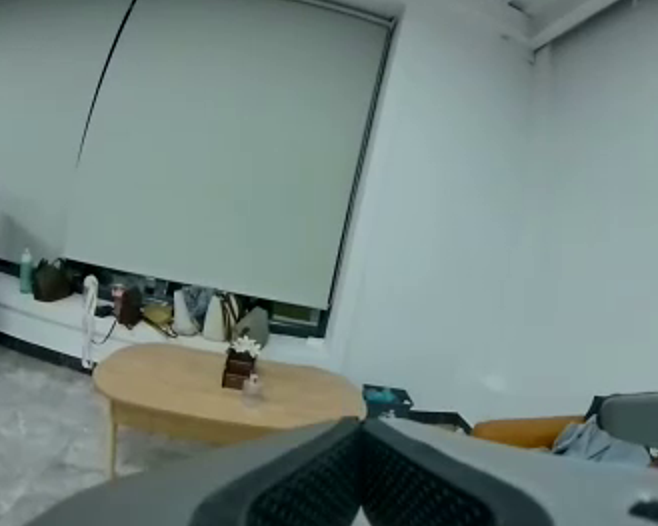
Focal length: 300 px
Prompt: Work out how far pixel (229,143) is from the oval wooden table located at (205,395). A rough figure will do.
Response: roughly 138 cm

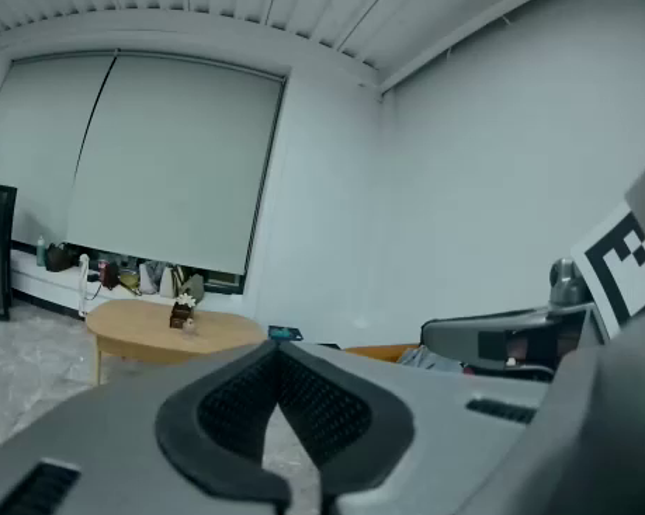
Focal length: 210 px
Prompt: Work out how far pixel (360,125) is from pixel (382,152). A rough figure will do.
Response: roughly 35 cm

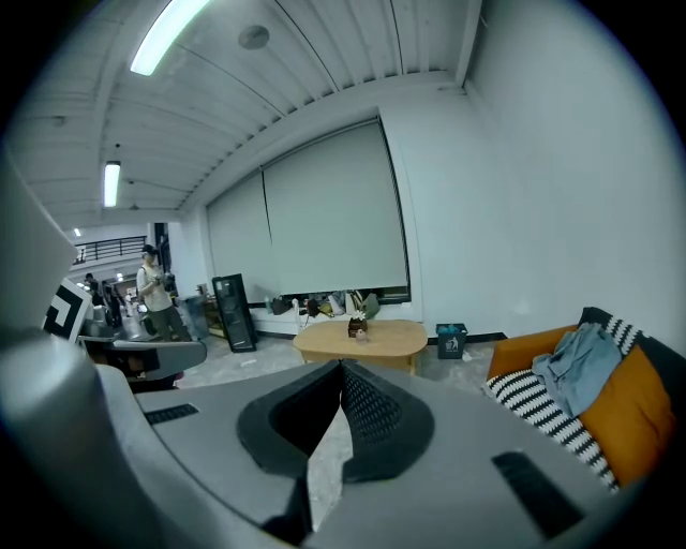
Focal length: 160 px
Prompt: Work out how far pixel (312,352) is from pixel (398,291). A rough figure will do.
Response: roughly 133 cm

